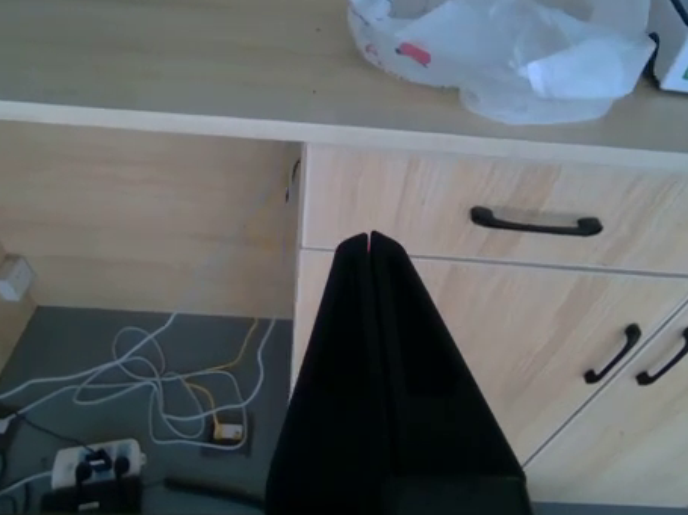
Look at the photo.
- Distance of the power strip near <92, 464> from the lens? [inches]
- 41.1 inches.
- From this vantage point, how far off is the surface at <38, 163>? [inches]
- 39.4 inches.
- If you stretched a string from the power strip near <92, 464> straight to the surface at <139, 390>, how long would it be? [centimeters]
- 20.2 centimeters.
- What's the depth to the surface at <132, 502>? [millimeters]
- 1033 millimeters.
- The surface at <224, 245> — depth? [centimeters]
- 117.2 centimeters.
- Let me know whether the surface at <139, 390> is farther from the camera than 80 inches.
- Nope.
